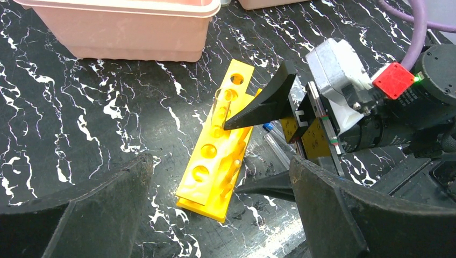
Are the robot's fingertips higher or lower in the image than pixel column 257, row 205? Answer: The robot's fingertips are higher in the image.
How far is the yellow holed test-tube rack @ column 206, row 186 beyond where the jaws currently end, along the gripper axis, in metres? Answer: 0.050 m or so.
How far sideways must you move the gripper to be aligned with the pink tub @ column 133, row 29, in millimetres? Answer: Best guess: 142 mm left.
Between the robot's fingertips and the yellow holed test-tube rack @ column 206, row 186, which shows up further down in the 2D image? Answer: In the 2D image, the yellow holed test-tube rack @ column 206, row 186 appears further down.
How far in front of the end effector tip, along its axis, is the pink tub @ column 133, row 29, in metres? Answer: Roughly 0.278 m.
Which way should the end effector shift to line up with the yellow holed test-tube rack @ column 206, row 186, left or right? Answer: From what I can see, left.
